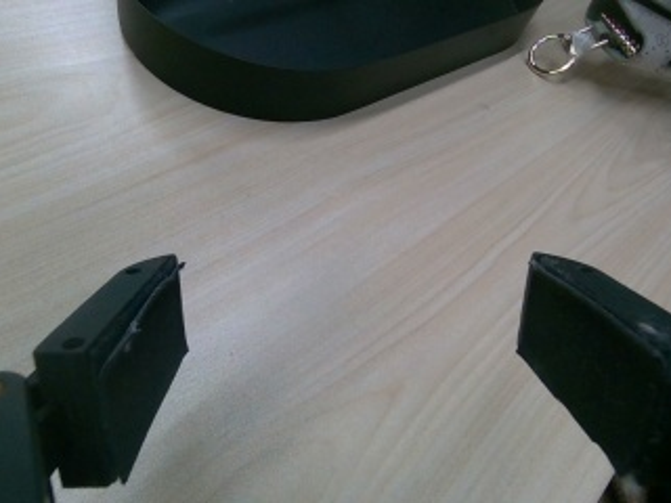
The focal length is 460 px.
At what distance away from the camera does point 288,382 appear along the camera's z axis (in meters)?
0.151

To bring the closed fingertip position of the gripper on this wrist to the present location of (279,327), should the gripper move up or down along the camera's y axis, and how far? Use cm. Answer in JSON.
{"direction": "down", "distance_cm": 1.9}

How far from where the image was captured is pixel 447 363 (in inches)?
6.73

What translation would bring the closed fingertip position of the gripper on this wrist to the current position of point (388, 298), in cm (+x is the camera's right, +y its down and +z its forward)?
(1.8, 1.1, 6.5)

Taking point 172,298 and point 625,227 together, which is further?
point 625,227

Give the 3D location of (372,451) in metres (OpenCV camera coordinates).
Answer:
(0.012, 0.064, 0.146)

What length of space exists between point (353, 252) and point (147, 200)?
3.29 inches

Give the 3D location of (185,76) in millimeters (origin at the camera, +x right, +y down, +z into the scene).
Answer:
(-67, -78, 198)

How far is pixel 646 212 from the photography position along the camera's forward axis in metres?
0.254

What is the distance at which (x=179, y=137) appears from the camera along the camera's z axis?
193 millimetres

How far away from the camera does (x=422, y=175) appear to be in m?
0.222

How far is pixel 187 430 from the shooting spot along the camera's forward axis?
0.134m

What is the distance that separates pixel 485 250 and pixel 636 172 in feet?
0.439

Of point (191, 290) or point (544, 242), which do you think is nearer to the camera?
point (191, 290)

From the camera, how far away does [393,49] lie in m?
0.273

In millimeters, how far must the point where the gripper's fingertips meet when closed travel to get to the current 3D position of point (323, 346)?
54

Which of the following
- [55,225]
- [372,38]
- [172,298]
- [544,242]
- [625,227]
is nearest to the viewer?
[172,298]

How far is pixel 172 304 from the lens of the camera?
0.089m

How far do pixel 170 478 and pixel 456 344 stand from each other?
10.9 cm

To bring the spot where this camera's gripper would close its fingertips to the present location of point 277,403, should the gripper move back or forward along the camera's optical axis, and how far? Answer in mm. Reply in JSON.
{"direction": "forward", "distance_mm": 32}

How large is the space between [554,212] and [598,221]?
0.084ft

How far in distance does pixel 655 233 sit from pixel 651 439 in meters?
0.217

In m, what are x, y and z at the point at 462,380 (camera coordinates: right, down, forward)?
(0.046, 0.047, 0.169)

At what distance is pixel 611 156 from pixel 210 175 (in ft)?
0.761

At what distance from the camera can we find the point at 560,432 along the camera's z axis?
0.553 feet

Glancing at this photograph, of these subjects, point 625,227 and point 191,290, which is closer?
point 191,290

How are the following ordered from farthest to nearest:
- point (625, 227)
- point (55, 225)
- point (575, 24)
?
point (575, 24) > point (625, 227) > point (55, 225)
